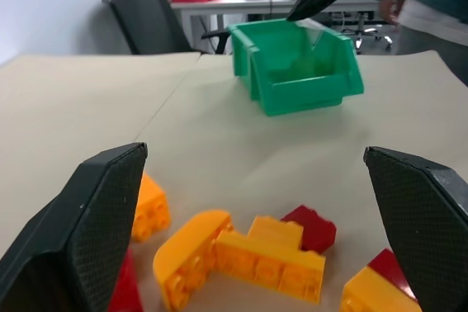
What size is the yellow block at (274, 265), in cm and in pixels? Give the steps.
Physical span ≈ 6.7 cm
Opposite edges: (215, 247), (321, 280)
Span in the image = √((321 − 215)² + (280 − 247)²) = 111 px
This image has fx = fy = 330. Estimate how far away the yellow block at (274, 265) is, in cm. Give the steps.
Distance = focal length × physical span / span in the image = 330 × 6.7 / 111 = 19.9 cm
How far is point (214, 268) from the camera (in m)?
0.220
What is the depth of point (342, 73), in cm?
41.8
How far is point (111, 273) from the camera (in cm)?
7.2
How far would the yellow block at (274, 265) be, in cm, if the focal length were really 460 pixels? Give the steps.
Distance = focal length × physical span / span in the image = 460 × 6.7 / 111 = 27.8 cm
